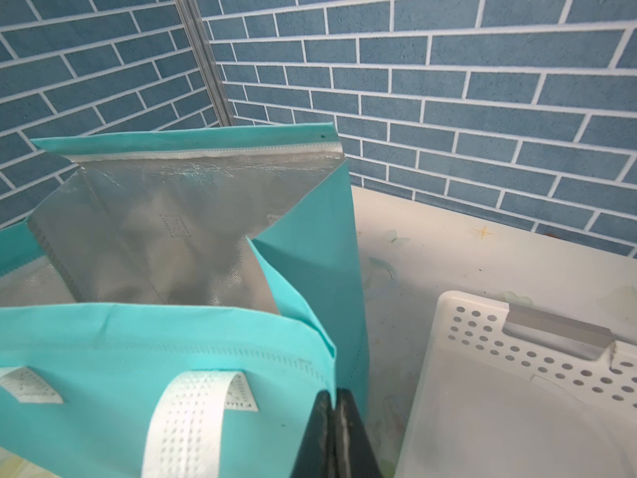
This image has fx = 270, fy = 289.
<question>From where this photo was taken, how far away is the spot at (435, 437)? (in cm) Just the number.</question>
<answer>26.0</answer>
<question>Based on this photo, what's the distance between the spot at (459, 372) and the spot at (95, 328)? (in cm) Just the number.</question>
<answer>33.6</answer>
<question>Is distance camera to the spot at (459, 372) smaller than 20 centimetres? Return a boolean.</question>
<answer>false</answer>
